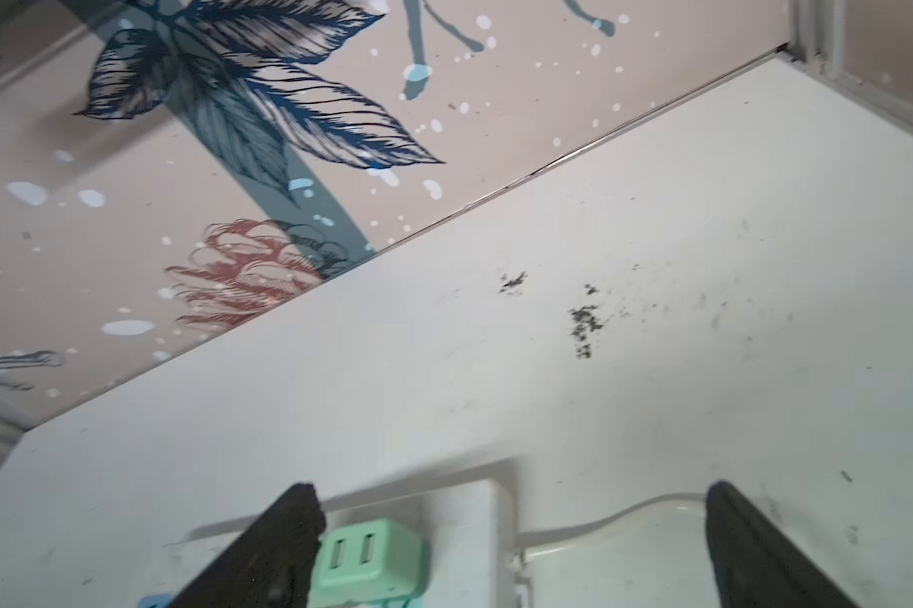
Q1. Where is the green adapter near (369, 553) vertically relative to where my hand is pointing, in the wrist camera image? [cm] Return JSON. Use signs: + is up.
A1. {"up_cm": -14.6}

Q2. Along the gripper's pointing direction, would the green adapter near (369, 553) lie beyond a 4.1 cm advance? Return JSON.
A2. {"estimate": true}

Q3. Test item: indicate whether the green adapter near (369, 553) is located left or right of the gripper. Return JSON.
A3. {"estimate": "left"}

